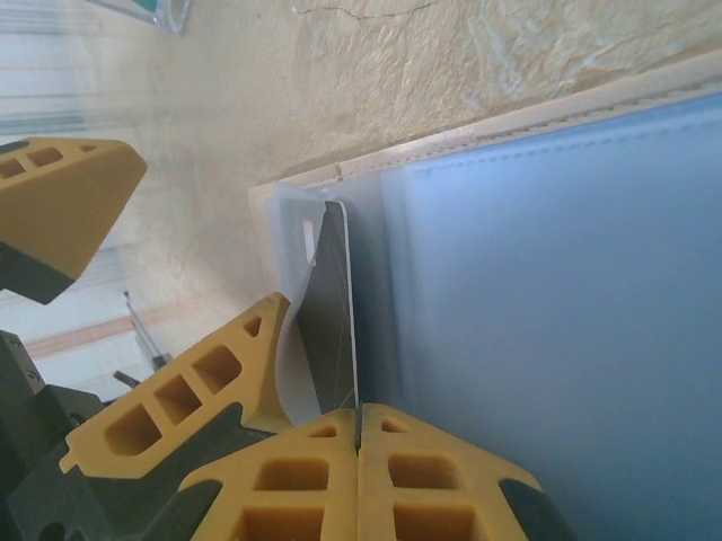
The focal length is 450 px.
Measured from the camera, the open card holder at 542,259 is 67 mm away.
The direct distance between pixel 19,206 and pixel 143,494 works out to 122 mm.
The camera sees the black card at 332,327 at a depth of 117 mm.
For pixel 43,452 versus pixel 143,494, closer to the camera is pixel 143,494.
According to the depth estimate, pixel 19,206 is 158 mm from the camera.
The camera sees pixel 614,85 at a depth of 56 mm.
